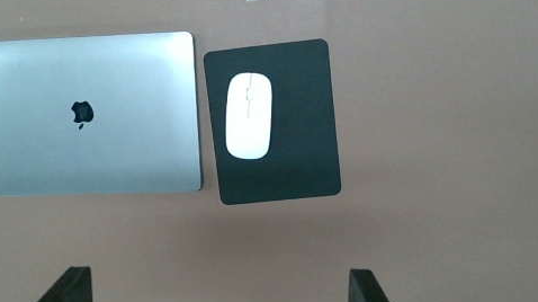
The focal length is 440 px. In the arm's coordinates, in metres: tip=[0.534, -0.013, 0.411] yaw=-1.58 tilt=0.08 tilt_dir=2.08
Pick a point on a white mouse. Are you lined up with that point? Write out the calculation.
White mouse: pixel (249, 108)
Going straight down, the gripper lands at: (264, 122)
Error right in the image ~ -0.018 m
Error up in the image ~ 0.018 m
Image right, in the arm's axes = (cos(yaw), sin(yaw)) = (cos(-1.58), sin(-1.58)) = (-0.009, -1.000)
Image up, in the arm's axes = (-sin(yaw), cos(yaw)) = (1.000, -0.009)
Move = error right * image right + error up * image up = -0.018 * (-0.009, -1.000) + 0.018 * (1.000, -0.009) = (0.018, 0.018) m
New position = tip + move = (0.534, -0.013) + (0.018, 0.018) = (0.552, 0.005) m
Length of the move = sqrt(0.018**2 + 0.018**2) = 0.025 m
Lined up (within 0.02 m)? 0.025 >= 0.02, so no
